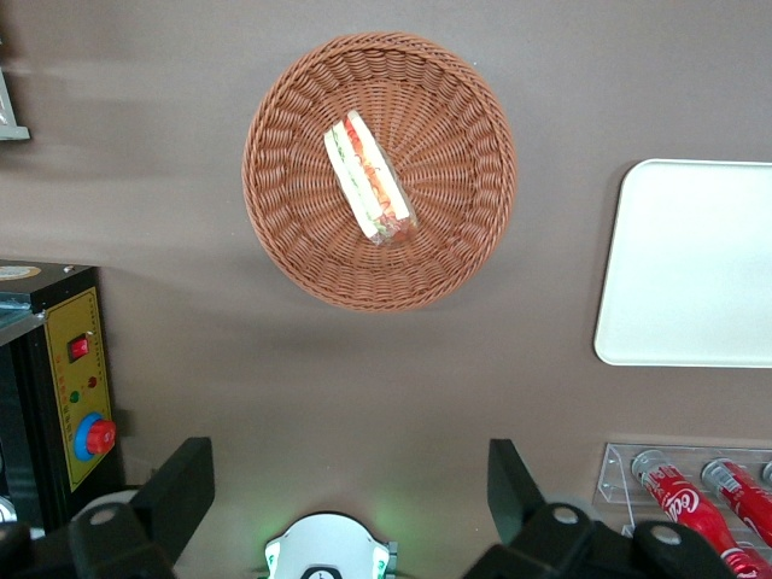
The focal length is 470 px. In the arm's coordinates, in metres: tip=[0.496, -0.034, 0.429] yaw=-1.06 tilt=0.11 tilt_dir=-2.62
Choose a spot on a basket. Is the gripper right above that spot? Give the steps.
Basket: pixel (427, 107)
Going straight down, the gripper lands at: (376, 243)
Gap right in the picture ≈ 0.060 m
Gap up in the picture ≈ 0.153 m
Picture right, in the arm's axes = (cos(yaw), sin(yaw)) = (cos(-1.06), sin(-1.06)) = (0.489, -0.872)
Picture up, in the arm's axes = (-sin(yaw), cos(yaw)) = (0.872, 0.489)
Move = gap right × picture right + gap up × picture up = 0.060 × (0.489, -0.872) + 0.153 × (0.872, 0.489) = (0.163, 0.022) m
Target = tip + move = (0.496, -0.034) + (0.163, 0.022) = (0.659, -0.012) m
Distance to move = √(0.163² + 0.022²) = 0.164 m
Lined up (within 0.02 m)? 0.164 ≥ 0.02, so no
